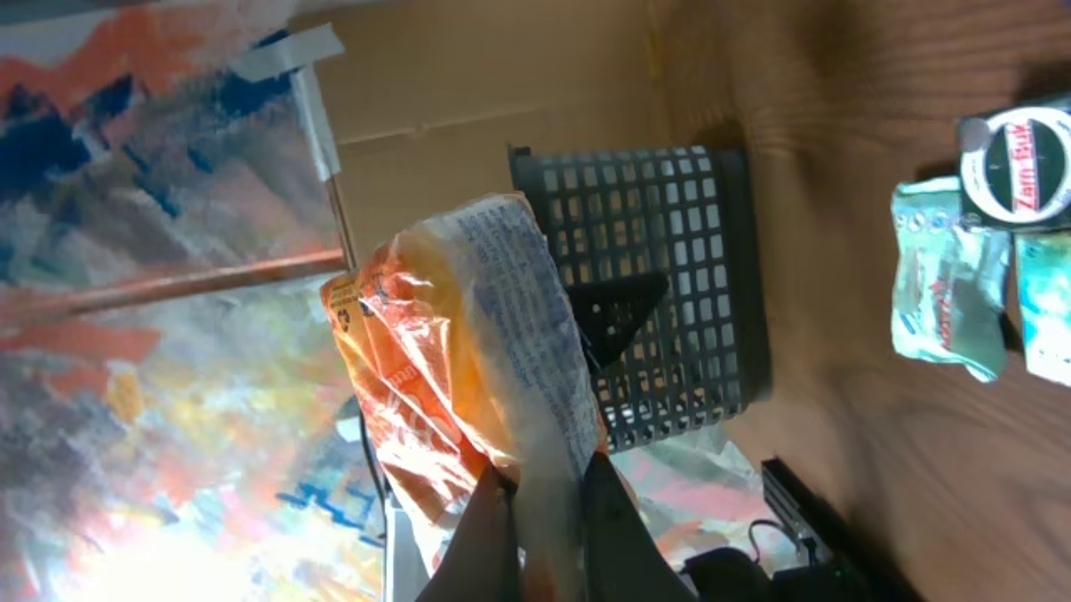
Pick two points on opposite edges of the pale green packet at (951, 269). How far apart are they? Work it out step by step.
Real size ≈ 11.1 cm
Endpoints: (951, 178), (951, 362)
Size in pixels = 362 − 178 = 184 px
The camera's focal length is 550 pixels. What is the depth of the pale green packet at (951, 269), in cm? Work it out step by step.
Distance = focal length × real size / size in pixels = 550 × 11.1 / 184 = 33.2 cm
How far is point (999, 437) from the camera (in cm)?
33.8
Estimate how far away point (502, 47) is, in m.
0.915
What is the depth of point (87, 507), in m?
1.117
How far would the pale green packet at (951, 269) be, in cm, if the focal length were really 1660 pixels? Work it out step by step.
Distance = focal length × real size / size in pixels = 1660 × 11.1 / 184 = 100.1 cm
